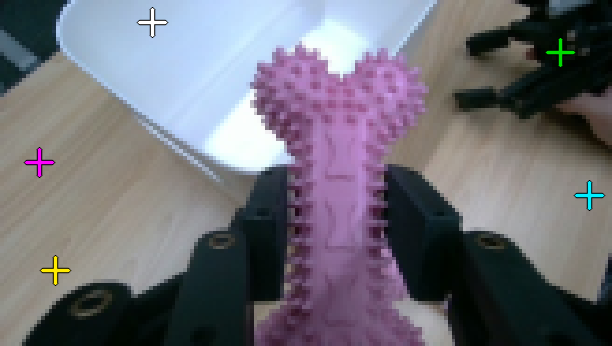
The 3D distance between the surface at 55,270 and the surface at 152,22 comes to 228 millimeters.
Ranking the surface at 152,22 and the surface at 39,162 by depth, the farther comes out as the surface at 39,162.
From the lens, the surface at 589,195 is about 309 millimeters away.
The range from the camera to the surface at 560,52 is 270 millimeters.
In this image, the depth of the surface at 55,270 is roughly 272 millimeters.
